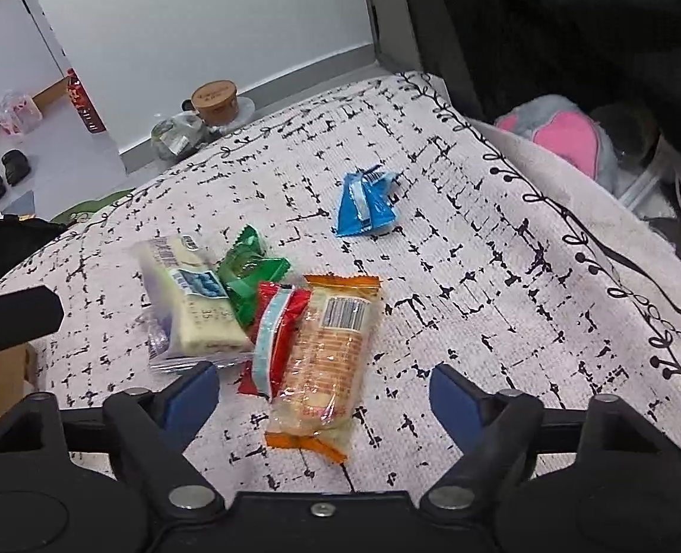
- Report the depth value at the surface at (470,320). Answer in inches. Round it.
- 10 in
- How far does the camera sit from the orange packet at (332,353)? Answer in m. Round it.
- 0.23 m
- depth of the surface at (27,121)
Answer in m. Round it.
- 1.78 m
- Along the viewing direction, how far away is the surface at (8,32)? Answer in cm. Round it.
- 156 cm
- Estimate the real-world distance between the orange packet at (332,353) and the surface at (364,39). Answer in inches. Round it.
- 55 in
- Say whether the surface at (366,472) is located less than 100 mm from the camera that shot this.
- no
